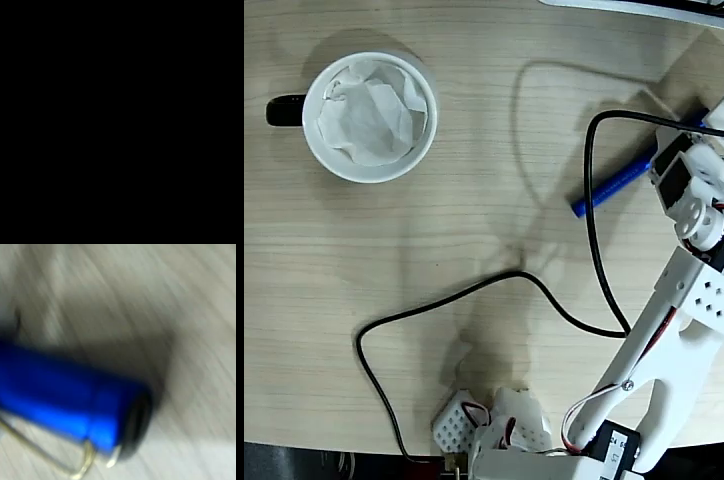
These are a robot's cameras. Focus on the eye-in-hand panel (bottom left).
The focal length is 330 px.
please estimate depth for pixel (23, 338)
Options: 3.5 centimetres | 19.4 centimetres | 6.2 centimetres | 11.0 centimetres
6.2 centimetres
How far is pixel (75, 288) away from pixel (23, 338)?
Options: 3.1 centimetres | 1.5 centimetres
1.5 centimetres
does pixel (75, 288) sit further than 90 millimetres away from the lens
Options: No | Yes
No
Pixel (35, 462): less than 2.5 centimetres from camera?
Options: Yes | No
No
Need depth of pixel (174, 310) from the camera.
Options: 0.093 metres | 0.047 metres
0.047 metres
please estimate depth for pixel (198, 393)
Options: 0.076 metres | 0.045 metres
0.045 metres
